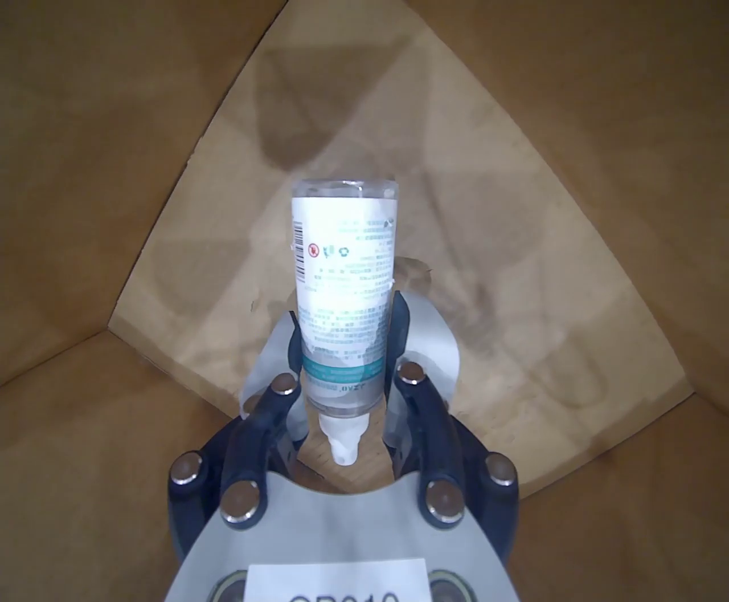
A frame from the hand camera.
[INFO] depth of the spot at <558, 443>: 16 centimetres.
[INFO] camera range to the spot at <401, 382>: 8 centimetres.
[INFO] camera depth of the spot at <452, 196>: 12 centimetres.
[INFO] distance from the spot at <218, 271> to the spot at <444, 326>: 12 centimetres.
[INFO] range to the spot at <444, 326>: 10 centimetres.
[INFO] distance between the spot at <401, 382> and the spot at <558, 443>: 15 centimetres.
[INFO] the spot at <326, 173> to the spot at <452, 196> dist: 6 centimetres.
